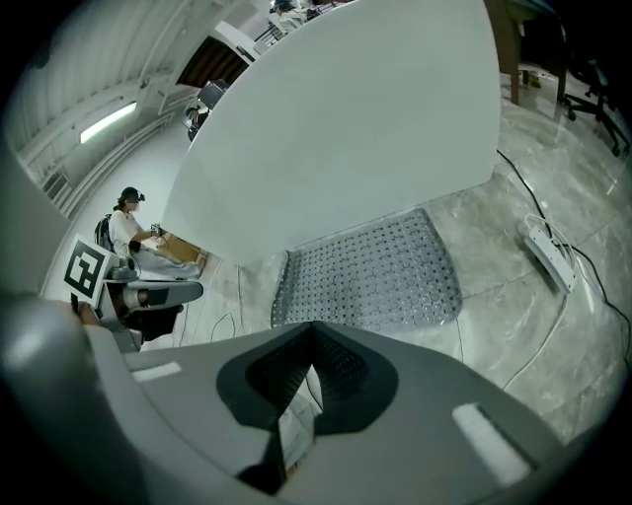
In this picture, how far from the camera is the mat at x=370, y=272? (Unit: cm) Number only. 44.6
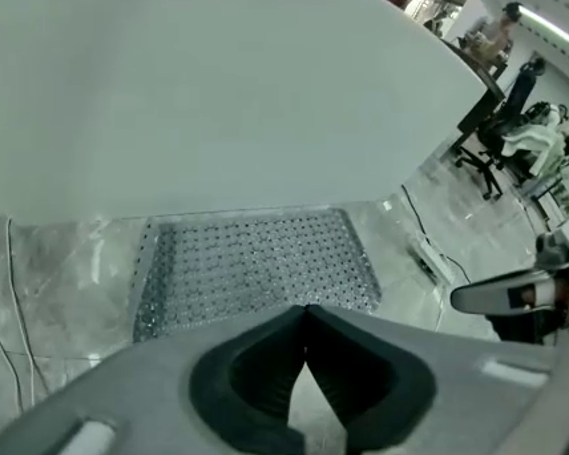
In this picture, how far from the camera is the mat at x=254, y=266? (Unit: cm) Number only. 50.9
